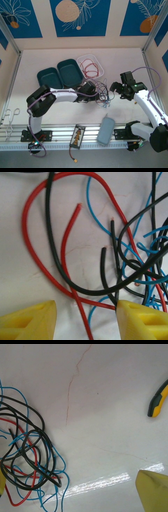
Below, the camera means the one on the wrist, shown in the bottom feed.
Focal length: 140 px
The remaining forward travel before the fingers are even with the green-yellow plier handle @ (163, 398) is 88 mm.
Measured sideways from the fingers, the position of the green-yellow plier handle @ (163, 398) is 110 mm right.
